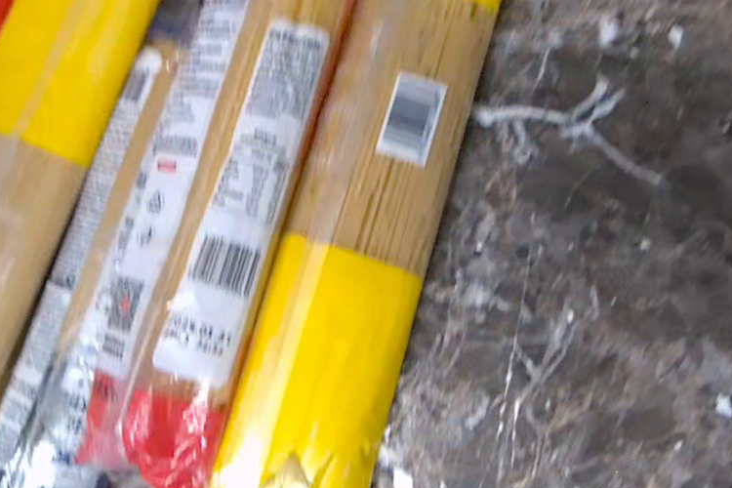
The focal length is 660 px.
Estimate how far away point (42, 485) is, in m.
0.31
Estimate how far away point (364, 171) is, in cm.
30.9
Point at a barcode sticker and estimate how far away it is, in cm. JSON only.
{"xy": [408, 133], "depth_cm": 31.0}
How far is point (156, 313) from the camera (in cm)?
29.3
